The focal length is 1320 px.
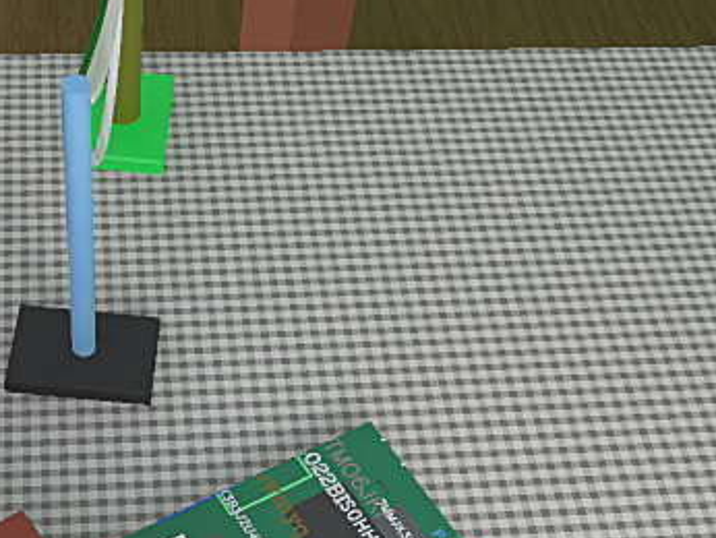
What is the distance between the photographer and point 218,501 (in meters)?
0.80

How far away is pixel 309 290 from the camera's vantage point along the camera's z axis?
93.8 centimetres

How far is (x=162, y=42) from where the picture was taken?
219.8 cm

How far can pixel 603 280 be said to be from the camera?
3.232 feet

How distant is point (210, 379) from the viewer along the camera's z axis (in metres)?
0.87

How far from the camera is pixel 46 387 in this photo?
83.7 cm

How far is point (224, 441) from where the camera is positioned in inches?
33.19
